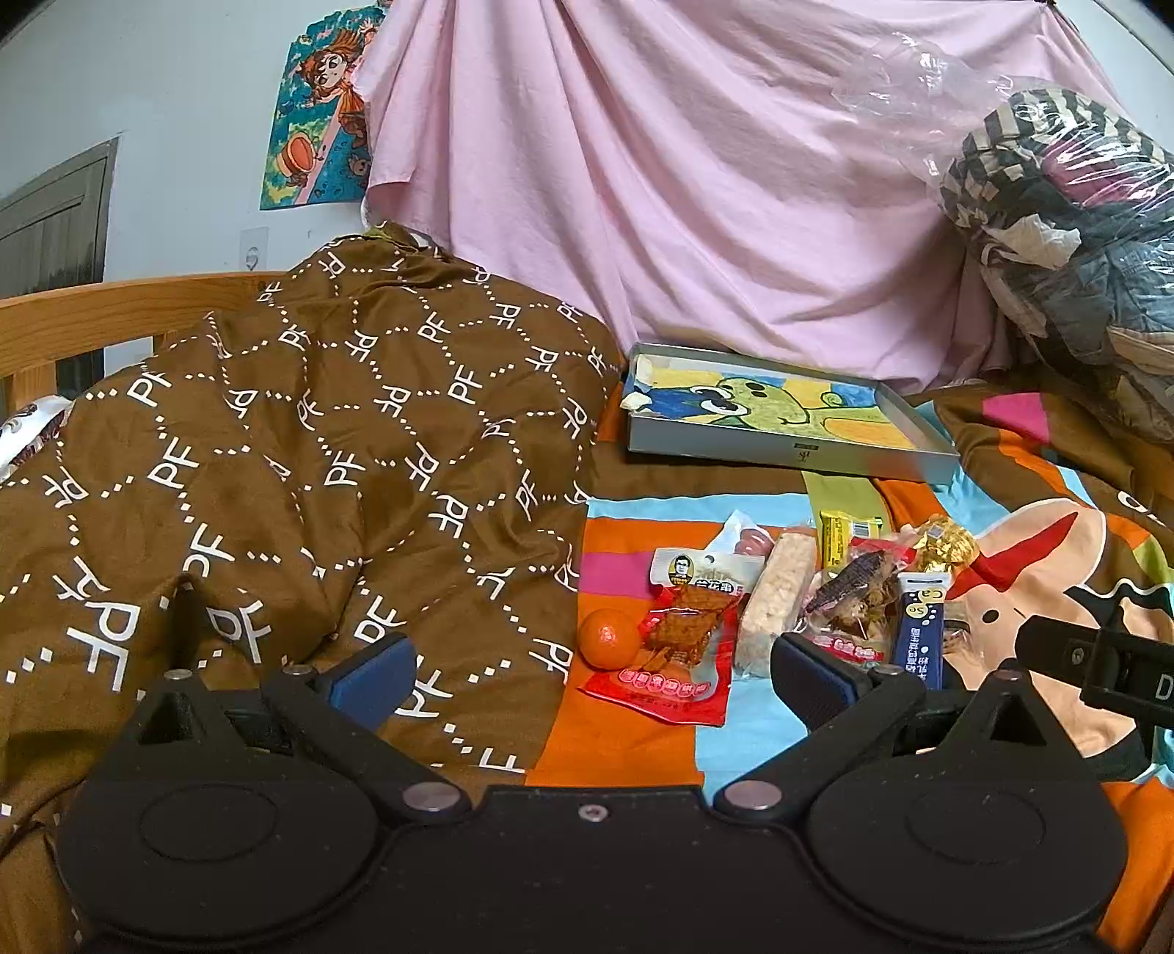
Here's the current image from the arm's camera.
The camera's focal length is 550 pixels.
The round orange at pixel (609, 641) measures 3.8 cm across.
